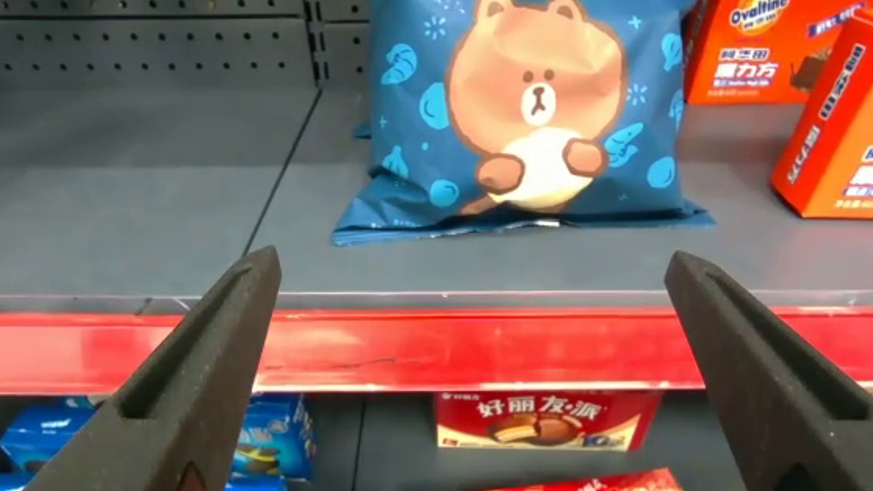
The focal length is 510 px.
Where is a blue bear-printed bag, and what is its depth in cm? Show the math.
Pixel: (528, 86)
Edges: (372, 122), (683, 103)
Span in the image = √((683 − 372)² + (122 − 103)²) = 312 px
True span ≈ 15.3 cm
Distance from the camera = focal length × true span / span in the image = 510 × 15.3 / 312 = 25.0 cm
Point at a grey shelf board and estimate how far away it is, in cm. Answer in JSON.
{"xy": [409, 471], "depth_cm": 54.8}
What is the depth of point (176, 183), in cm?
33.0
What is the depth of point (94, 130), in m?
0.394
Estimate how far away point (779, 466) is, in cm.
8.3
